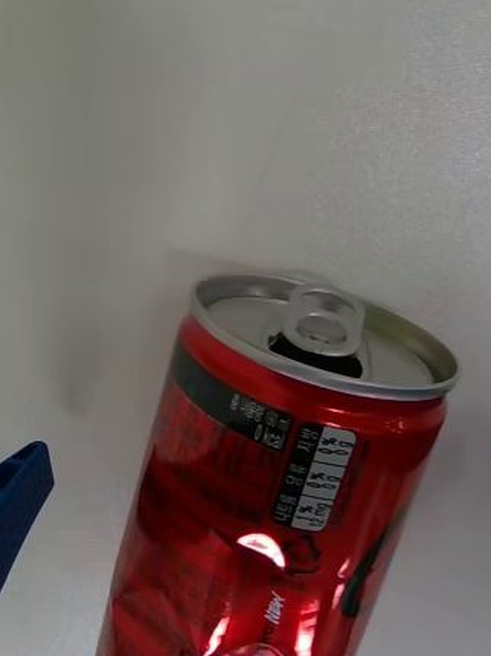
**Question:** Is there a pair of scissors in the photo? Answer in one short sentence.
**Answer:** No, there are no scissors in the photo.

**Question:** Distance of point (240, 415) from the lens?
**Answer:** 0.095 meters

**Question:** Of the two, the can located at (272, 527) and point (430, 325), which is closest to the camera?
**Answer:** The can located at (272, 527)

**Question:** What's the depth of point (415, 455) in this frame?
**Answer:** 0.100 meters

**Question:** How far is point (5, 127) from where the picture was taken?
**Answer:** 0.133 meters

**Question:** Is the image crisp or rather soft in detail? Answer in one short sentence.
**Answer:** The image is rather soft, with fine detail blurred.

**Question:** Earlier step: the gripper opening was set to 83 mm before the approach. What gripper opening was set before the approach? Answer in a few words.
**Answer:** 83 mm

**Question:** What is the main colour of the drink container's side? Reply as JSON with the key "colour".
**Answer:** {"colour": "red"}

